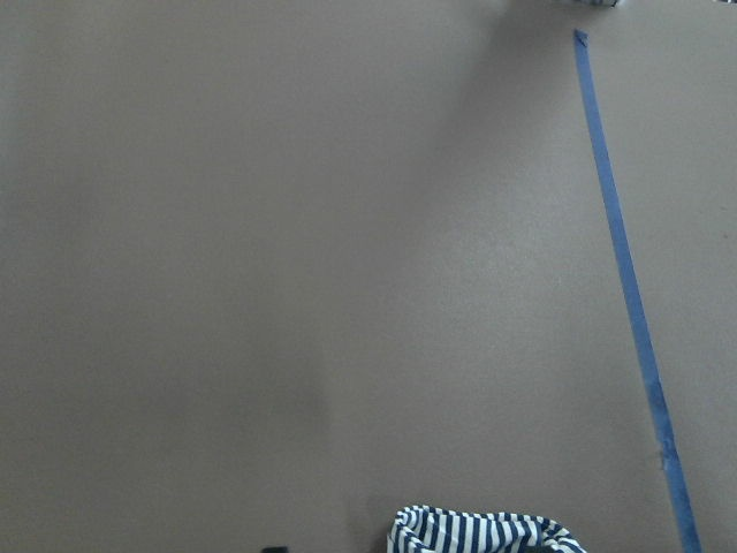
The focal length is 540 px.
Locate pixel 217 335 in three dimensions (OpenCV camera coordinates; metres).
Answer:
(-0.077, 0.028, 0.271)

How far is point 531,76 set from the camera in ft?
1.20

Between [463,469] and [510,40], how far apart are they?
0.29 metres

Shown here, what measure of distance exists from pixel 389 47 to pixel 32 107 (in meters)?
0.22

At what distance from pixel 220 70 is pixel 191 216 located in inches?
4.11

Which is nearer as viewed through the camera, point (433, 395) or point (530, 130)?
point (433, 395)

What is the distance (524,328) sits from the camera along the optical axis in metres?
0.29

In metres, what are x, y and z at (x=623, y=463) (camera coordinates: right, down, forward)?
(0.129, 0.093, 0.272)

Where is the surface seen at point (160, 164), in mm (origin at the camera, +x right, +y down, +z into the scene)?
(-119, -66, 305)

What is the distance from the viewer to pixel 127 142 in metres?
0.31

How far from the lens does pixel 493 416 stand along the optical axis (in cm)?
27.2

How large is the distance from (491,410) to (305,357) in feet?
0.32

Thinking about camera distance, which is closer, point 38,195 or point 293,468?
point 293,468

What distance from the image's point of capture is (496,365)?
0.28 m

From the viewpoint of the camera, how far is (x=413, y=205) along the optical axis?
0.31 meters

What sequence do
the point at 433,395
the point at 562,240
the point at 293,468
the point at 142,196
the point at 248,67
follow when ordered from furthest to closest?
the point at 248,67
the point at 562,240
the point at 142,196
the point at 433,395
the point at 293,468

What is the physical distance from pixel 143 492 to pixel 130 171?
6.73 inches

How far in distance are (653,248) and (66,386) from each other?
1.084 ft

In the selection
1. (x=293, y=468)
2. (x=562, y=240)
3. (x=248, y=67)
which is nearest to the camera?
(x=293, y=468)

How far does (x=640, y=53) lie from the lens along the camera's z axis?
1.273ft

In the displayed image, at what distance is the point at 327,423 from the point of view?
10.27 inches

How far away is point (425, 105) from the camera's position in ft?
1.13

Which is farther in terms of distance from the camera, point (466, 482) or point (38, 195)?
point (38, 195)
